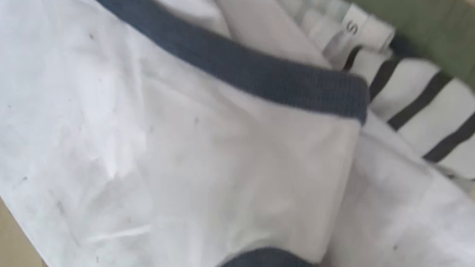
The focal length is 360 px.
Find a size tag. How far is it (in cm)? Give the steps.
Position in the image: (366, 31)
Opposite edges: (342, 20), (386, 46)
Span in pixels = √((386 - 342)² + (46 - 20)²) = 51 px
True span ≈ 2.1 cm
Distance = focal length · true span / span in pixels = 360 · 2.1 / 51 = 14.8 cm
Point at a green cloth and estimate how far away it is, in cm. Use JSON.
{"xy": [445, 29], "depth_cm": 15.8}
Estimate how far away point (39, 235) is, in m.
0.231
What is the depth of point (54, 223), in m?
0.223
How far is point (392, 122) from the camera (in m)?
0.141
